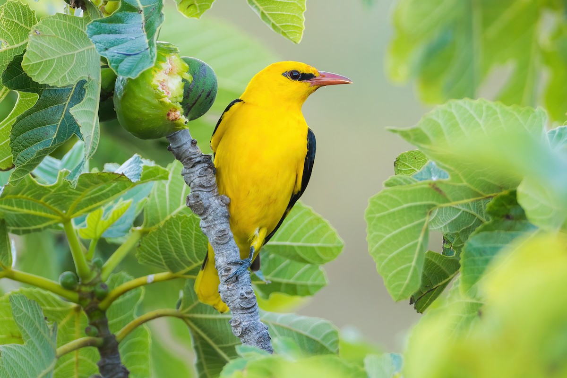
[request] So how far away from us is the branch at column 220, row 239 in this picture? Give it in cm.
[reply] 60.7 centimeters
